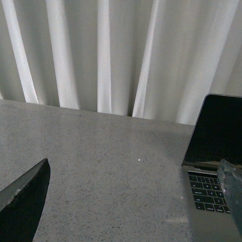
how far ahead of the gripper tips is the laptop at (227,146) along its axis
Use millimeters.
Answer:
About 282 millimeters
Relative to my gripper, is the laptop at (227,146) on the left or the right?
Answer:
Right
